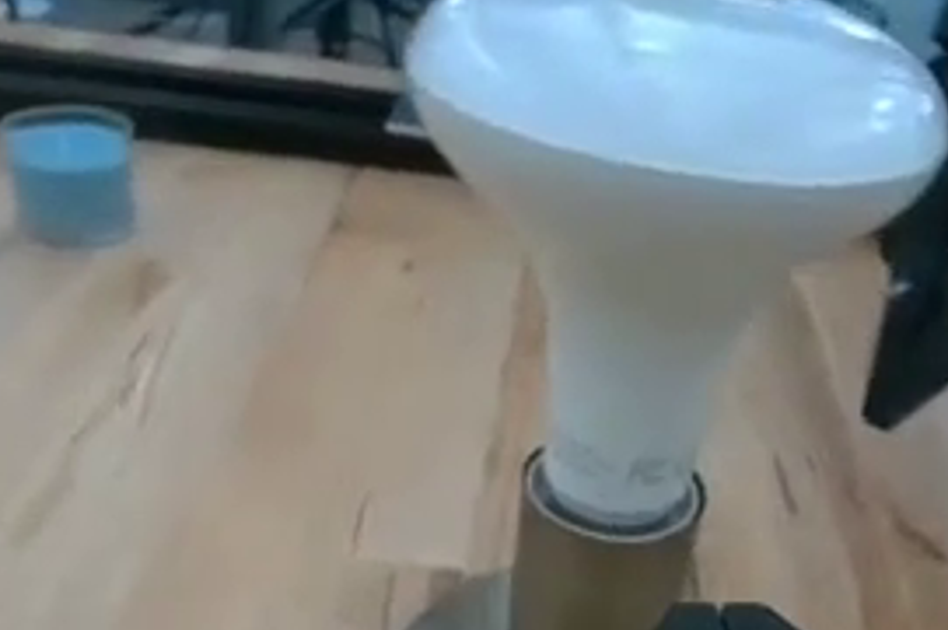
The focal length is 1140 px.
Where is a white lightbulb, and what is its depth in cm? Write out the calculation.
Position in the image: (680, 117)
Opposite edges: (417, 30), (763, 298)
Apparent span = √((763 − 417)² + (298 − 30)²) = 438 px
Real span ≈ 6.8 cm
Distance from the camera = focal length × real span / apparent span = 1140 × 6.8 / 438 = 17.7 cm
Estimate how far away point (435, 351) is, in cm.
44.7
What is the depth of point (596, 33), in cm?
17.4
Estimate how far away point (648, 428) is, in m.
0.214
